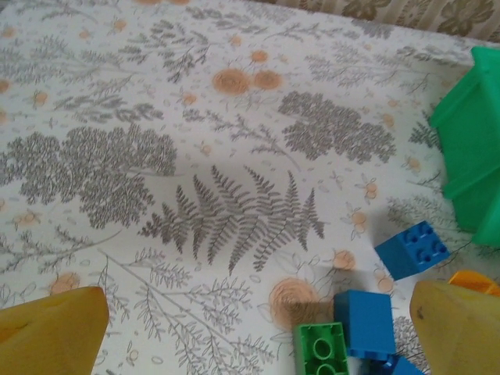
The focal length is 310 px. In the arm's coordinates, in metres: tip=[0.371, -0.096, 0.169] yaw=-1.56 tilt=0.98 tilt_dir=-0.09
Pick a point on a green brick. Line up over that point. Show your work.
Green brick: pixel (322, 350)
Spot straight below the gripper: (230, 335)
Offset right in the image ≈ 0.064 m
Offset up in the image ≈ -0.011 m
Image right, in the arm's axes = (cos(yaw), sin(yaw)) = (cos(-1.56), sin(-1.56)) = (0.011, -1.000)
Image up, in the arm's axes = (-sin(yaw), cos(yaw)) = (1.000, 0.011)
Move = offset right × image right + offset up × image up = 0.064 × (0.011, -1.000) + (-0.011) × (1.000, 0.011) = (-0.010, -0.064) m
Goal = tip + move = (0.371, -0.096) + (-0.010, -0.064) = (0.361, -0.160) m
Distance to move = √((-0.010)² + (-0.064)²) = 0.065 m
Lined up before the move (within 0.02 m)? 0.065 ≥ 0.02, so no
